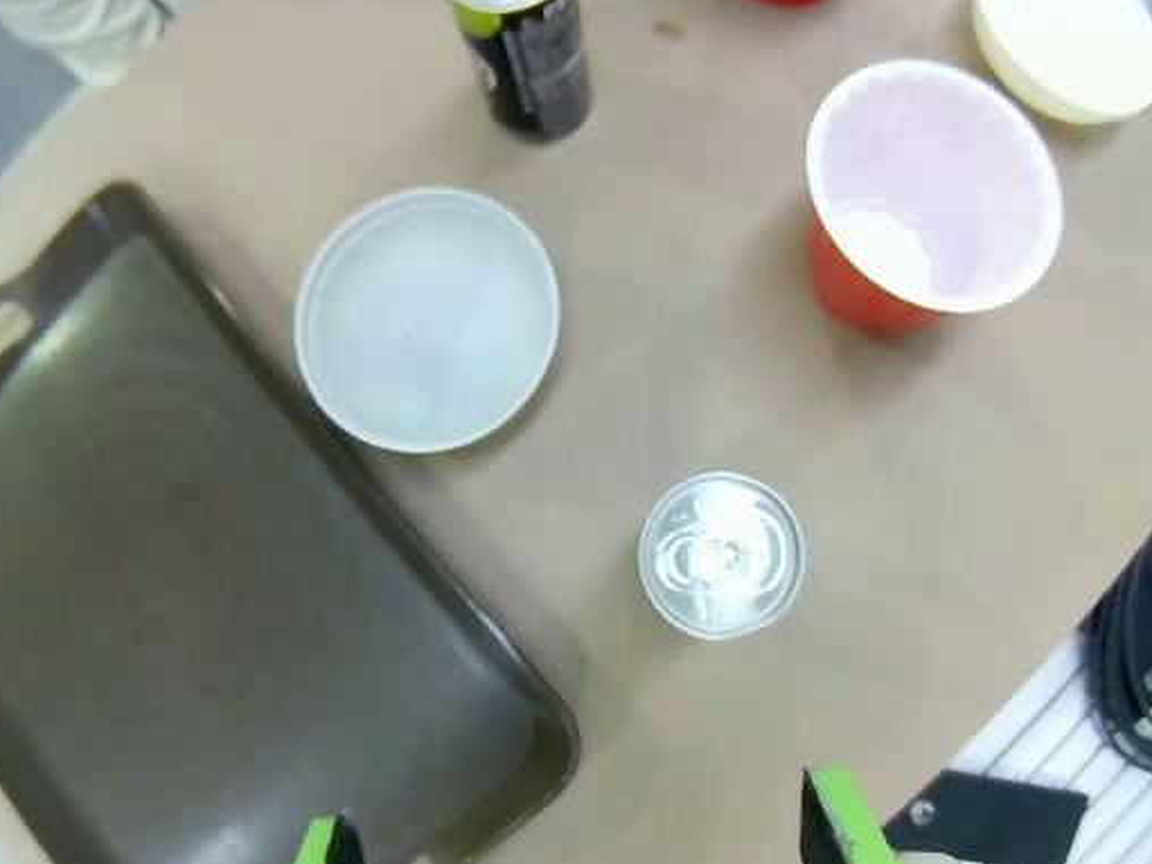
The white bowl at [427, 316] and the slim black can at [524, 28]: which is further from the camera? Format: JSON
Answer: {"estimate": "white bowl"}
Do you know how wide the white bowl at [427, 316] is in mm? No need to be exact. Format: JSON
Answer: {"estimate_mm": 116}
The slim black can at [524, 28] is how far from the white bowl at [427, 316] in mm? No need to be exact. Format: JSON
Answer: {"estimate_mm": 131}
